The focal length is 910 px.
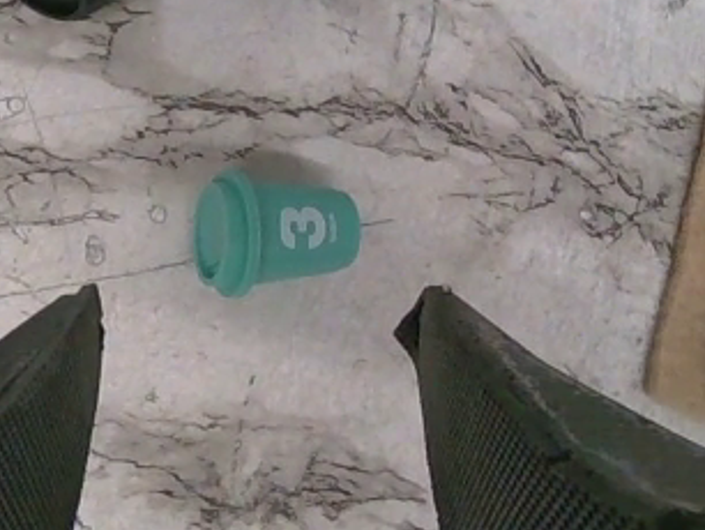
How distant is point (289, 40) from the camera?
0.292m

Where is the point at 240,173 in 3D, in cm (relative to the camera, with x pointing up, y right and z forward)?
(2.6, -3.2, 25.4)

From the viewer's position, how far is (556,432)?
91mm

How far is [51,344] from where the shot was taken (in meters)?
0.114

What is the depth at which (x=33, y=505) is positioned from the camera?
104 millimetres

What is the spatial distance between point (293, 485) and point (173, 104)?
0.401ft

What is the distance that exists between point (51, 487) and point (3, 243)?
161 mm

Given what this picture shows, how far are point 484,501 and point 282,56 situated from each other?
20.9 cm

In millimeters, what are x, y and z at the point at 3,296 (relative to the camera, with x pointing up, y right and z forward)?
(-9, -101, 255)

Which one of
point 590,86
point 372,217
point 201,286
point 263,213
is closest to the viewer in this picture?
point 263,213

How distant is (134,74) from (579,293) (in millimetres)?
164

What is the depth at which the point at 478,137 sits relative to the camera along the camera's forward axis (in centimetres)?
30.9

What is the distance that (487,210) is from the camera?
0.307 m

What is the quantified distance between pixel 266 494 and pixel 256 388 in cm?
3.1

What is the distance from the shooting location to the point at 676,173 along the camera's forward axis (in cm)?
33.2

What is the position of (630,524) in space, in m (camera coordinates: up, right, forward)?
(-0.018, 0.019, 0.067)

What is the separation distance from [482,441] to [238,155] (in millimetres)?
189

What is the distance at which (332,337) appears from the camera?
0.286 meters

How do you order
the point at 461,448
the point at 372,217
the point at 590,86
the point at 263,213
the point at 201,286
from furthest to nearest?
the point at 590,86 → the point at 372,217 → the point at 201,286 → the point at 263,213 → the point at 461,448

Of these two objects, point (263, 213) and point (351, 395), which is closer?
point (263, 213)

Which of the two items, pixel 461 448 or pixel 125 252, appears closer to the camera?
pixel 461 448

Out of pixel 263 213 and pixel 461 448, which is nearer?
pixel 461 448

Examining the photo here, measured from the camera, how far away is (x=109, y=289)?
265mm
